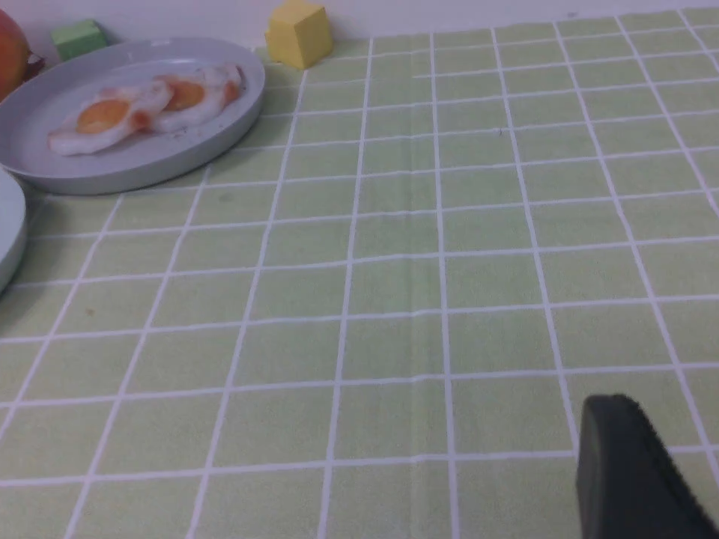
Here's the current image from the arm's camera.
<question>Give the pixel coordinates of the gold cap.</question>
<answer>no gold cap in view</answer>
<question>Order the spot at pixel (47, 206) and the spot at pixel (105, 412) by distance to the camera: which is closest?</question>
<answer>spot at pixel (105, 412)</answer>
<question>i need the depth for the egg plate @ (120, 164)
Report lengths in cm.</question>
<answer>44.7</answer>
